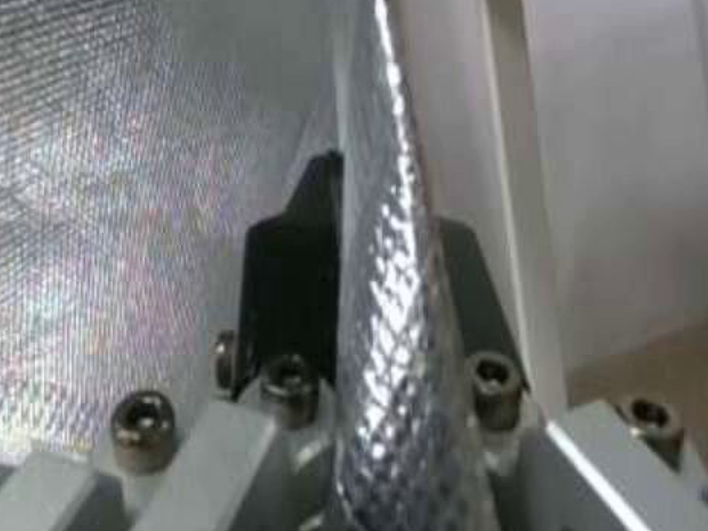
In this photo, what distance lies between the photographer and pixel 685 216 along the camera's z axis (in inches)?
59.74

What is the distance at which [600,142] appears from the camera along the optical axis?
4.763 ft

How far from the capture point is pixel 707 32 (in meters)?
1.444

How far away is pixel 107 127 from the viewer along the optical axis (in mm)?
189

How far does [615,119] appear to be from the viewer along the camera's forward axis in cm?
144.9

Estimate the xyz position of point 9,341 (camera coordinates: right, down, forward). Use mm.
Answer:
(-90, 15, 188)

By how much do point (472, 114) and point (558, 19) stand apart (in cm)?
20.4

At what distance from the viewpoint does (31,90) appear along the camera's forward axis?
0.183 metres

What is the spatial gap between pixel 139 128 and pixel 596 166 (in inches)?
54.19

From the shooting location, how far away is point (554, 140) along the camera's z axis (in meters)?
1.431

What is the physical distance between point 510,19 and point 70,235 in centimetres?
80.8

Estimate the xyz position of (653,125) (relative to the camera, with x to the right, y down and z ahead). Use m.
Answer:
(0.575, -0.205, 1.468)

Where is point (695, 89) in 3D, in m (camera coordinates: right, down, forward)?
(0.655, -0.258, 1.471)

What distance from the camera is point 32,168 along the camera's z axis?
0.613 ft

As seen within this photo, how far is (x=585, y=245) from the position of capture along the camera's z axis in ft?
4.864
